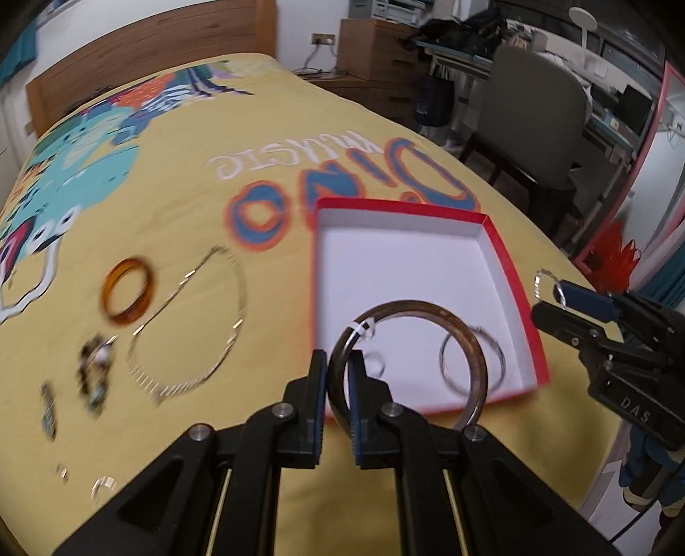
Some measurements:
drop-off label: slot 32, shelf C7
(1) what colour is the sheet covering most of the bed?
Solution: mostly yellow
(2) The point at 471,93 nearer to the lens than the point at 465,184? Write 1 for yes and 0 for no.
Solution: 0
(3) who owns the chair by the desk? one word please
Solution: unknown, can't tell from the photo
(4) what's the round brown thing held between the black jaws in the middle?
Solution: it's a bangle.
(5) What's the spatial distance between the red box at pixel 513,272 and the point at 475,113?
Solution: 1688 millimeters
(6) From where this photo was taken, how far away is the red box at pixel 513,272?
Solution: 238 millimeters
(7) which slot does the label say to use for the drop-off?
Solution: the label says slot 32.
